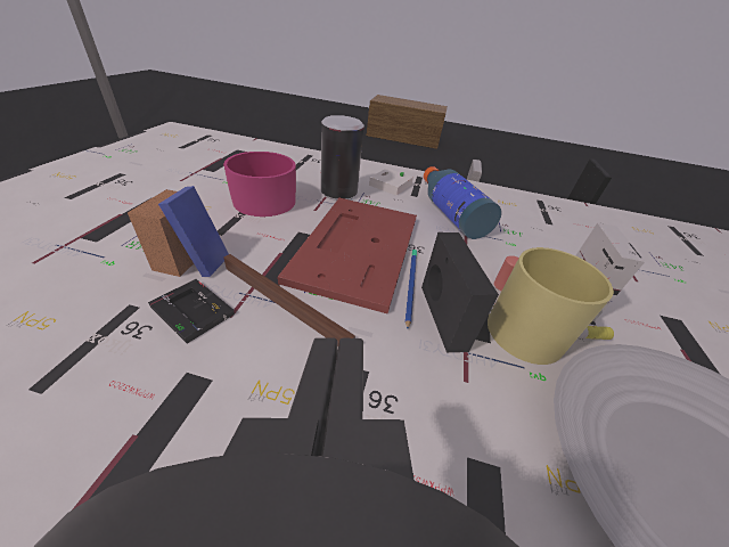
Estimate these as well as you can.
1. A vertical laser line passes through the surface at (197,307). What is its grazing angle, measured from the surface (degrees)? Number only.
89
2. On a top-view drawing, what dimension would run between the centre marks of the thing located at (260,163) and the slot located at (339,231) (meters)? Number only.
0.155
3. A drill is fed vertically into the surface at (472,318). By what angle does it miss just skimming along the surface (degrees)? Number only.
0
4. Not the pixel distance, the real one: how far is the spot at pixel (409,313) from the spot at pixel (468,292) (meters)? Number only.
0.089
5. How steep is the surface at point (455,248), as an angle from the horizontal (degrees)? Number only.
1
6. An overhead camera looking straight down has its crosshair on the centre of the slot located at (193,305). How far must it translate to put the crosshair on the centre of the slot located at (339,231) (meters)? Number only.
0.212
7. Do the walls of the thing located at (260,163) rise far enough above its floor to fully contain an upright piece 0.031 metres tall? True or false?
true
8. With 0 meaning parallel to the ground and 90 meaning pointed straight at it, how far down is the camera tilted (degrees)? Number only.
40
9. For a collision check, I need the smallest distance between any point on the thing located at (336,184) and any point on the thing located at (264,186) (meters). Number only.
0.046
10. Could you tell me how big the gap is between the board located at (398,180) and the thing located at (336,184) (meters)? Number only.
0.038
